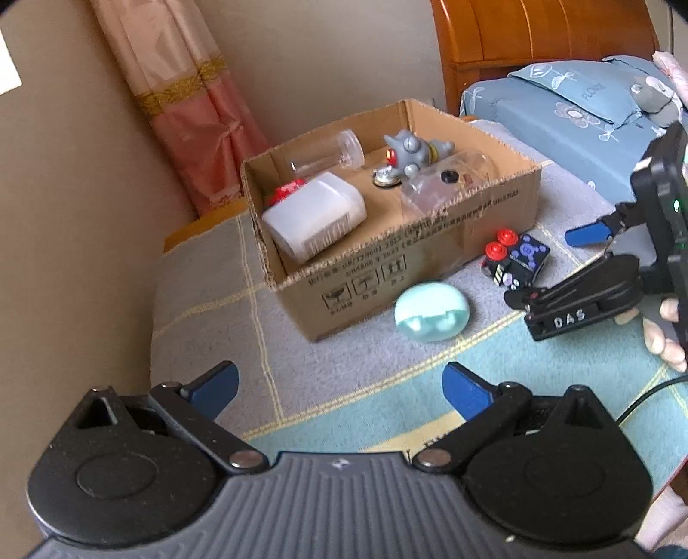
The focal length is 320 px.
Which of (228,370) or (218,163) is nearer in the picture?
(228,370)

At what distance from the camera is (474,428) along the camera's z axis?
0.228ft

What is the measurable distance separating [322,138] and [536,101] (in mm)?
743

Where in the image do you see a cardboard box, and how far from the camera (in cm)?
[430,254], 24.1 cm

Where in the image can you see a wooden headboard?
[537,38]

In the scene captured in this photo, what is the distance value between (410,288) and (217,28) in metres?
0.979

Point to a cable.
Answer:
(642, 397)

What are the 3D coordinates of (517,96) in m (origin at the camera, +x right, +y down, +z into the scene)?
(0.517, -0.563, 0.713)

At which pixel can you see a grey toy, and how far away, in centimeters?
(409, 150), 30.0 centimeters

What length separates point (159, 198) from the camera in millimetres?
583

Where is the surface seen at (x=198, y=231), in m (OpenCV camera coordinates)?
(-0.206, -0.081, 0.423)

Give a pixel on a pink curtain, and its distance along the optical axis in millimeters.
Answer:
[193, 107], 565 millimeters

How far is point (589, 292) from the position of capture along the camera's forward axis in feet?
0.484

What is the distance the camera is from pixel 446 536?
3.8cm

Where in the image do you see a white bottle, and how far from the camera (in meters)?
[313,219], 0.279 meters

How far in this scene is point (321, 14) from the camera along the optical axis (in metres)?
0.724

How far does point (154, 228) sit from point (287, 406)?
0.473m

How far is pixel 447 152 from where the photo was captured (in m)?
0.310

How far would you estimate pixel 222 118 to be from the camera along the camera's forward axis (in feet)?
2.064

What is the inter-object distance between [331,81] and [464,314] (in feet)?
3.240

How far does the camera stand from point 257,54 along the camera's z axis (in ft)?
2.522

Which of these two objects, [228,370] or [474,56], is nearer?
[228,370]

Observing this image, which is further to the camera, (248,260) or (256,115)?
(256,115)
